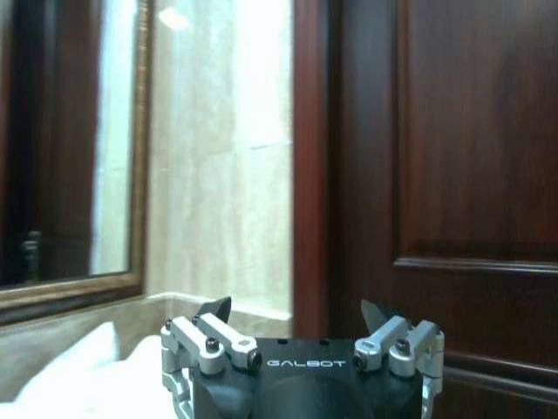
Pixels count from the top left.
In this photo, of the spot at (408, 216) and the white cloth near (87, 384), the more distant one is the spot at (408, 216).
From the viewpoint of this photo, the spot at (105, 113) is 30.0 in away.
The depth of the spot at (296, 162) is 21.3 in.
Of the spot at (304, 175) and the spot at (140, 154), the more distant from the viewpoint is the spot at (140, 154).
The straight-line distance between the white cloth near (87, 384) and the spot at (304, 175) is 17.2 in.
Along the camera's viewing axis, the spot at (255, 214) is 23.9 in out.
Measured from the camera, the spot at (417, 175) is 21.5 in away.
Going straight from the spot at (417, 175) to the spot at (105, 113) covers 30.8 in.
